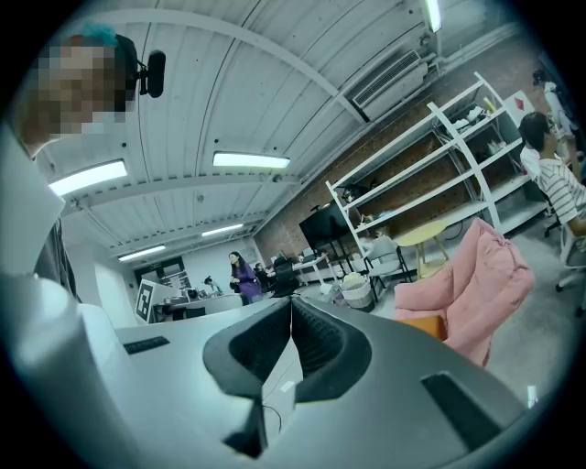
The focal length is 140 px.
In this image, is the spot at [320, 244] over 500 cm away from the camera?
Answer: No.
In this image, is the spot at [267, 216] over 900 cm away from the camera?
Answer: No.
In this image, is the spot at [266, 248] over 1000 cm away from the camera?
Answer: No.
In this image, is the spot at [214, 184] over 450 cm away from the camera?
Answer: No.
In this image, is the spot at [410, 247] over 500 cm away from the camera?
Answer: No.
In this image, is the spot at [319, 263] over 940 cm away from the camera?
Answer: No.
